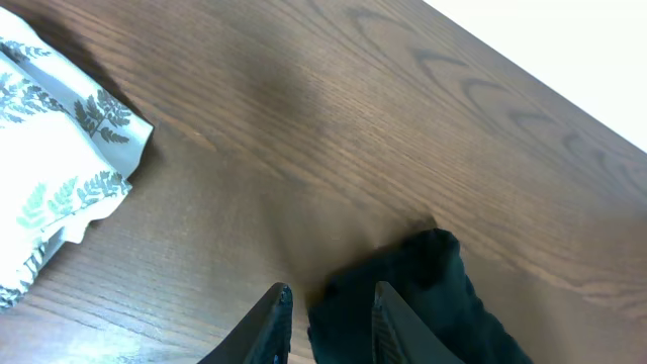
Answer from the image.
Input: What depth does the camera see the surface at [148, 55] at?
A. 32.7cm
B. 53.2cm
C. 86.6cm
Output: A. 32.7cm
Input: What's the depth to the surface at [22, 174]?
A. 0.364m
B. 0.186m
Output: B. 0.186m
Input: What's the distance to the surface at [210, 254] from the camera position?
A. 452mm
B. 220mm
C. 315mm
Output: C. 315mm
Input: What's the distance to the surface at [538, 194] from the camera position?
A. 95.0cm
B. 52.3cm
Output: B. 52.3cm
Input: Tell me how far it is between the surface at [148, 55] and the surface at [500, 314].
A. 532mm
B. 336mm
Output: A. 532mm
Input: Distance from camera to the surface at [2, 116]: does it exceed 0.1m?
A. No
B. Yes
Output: B. Yes
